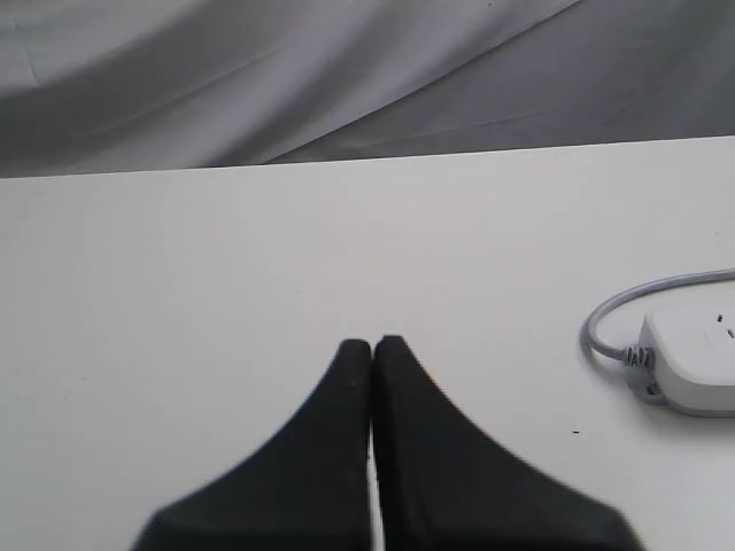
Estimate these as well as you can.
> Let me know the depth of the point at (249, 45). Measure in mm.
1037 mm.
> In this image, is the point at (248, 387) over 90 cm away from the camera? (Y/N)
N.
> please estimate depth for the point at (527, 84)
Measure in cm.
110 cm.
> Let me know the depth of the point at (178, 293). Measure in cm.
47 cm.
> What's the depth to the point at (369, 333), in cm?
41 cm.
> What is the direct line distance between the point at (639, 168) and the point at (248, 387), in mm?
452 mm.
